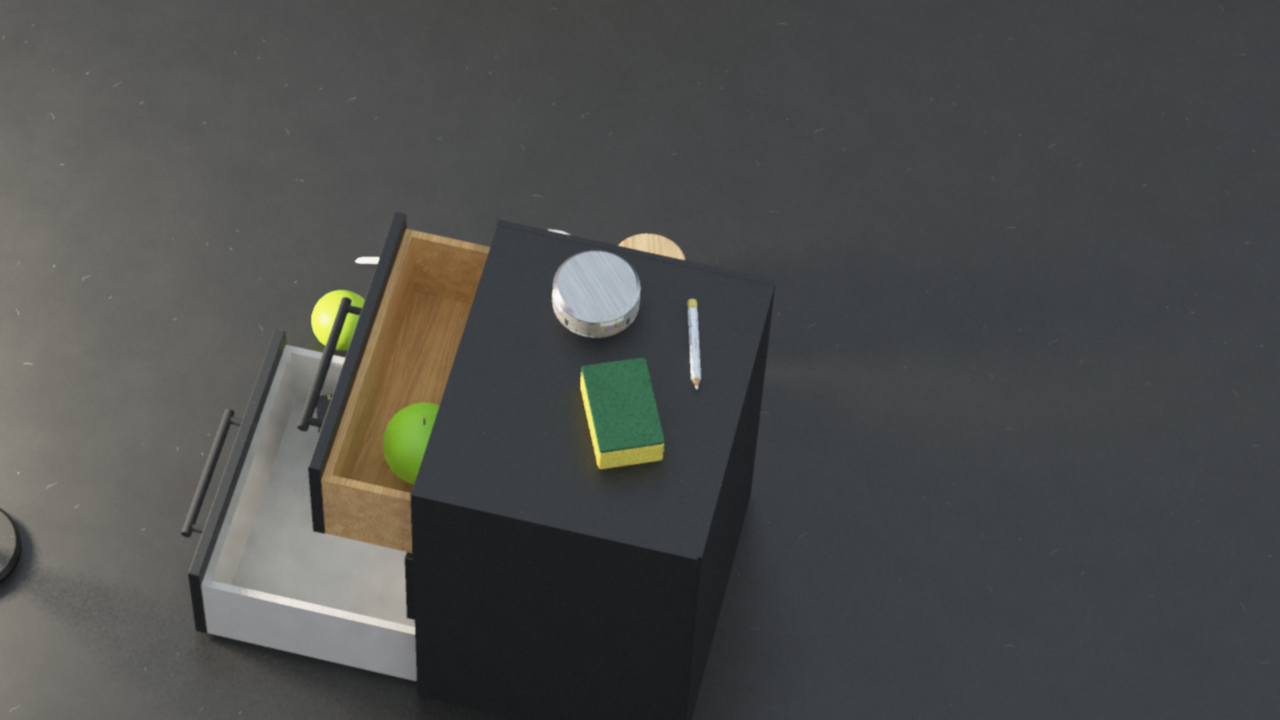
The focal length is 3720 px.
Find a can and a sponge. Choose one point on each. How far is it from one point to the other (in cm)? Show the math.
Can: pixel (596, 294), depth ≈ 360.7 cm
Sponge: pixel (622, 413), depth ≈ 353.3 cm
Offset across the image ≈ 11.7 cm
Depth offset = 360.7 - 353.3 = 7.4 cm
Total distance = √(offset across the image² + depth offset²) = √(11.7² + 7.4²) = 13.8 cm
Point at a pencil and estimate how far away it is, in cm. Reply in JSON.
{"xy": [694, 342], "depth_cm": 361.2}
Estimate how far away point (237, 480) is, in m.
3.866
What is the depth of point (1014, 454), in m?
4.046
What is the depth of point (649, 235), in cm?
401.9
